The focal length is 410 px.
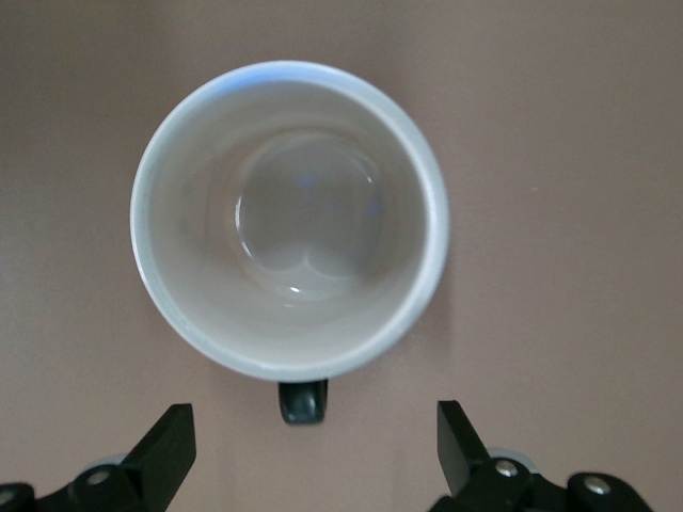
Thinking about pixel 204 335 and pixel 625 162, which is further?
pixel 625 162

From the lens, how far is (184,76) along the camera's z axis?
20.0cm

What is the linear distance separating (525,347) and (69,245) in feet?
0.80

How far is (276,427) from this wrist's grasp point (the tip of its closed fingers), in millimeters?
73

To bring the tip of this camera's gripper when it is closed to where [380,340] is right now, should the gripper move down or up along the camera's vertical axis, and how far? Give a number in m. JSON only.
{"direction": "up", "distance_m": 0.033}

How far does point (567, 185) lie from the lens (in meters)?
0.21

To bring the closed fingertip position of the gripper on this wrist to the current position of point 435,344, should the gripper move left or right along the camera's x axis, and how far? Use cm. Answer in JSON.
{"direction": "right", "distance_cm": 5.9}

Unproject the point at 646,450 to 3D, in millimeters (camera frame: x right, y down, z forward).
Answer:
(168, 108, 228)

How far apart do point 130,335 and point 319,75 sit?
16.9cm

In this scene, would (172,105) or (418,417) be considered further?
(418,417)

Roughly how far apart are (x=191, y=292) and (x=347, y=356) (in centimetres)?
5.7

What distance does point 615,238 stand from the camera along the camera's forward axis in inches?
8.37

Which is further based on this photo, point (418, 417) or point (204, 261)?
point (418, 417)

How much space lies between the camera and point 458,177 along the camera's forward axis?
208 millimetres

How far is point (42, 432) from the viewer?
22.2 cm

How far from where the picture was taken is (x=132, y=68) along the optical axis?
7.83 inches

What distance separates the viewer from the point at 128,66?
0.20 metres

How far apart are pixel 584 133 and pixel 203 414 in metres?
0.25

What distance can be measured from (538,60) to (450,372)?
165 mm

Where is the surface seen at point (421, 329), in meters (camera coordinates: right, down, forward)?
(0.041, 0.038, 0.217)

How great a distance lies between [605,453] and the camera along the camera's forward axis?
22.8 cm

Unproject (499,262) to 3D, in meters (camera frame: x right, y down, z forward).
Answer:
(0.081, 0.003, 0.214)

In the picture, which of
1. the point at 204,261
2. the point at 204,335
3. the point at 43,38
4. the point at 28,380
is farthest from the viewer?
the point at 28,380

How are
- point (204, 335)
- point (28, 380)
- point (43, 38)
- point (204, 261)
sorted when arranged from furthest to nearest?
point (28, 380), point (43, 38), point (204, 261), point (204, 335)

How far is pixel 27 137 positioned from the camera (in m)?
0.20

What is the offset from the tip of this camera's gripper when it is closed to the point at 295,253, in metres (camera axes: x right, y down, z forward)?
(-0.014, -0.062, 0.048)

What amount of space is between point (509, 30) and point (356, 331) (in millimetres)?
166
